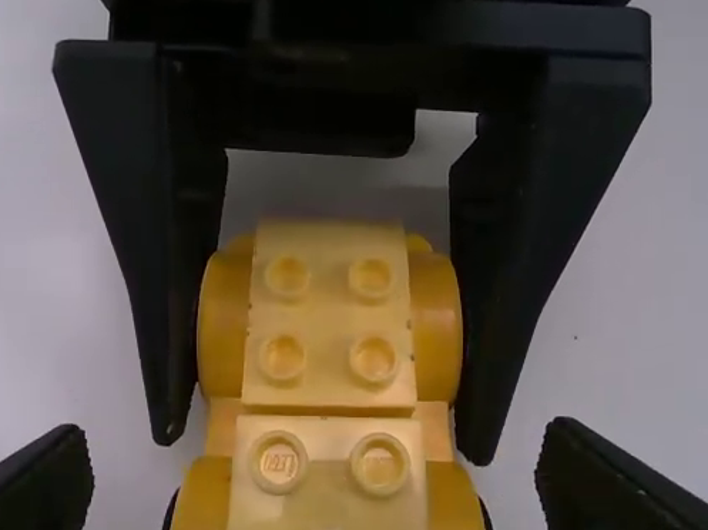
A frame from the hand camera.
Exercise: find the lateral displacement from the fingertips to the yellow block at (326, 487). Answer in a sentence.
Compared with the fingertips, the yellow block at (326, 487) sits off to the side by 2 mm to the right.

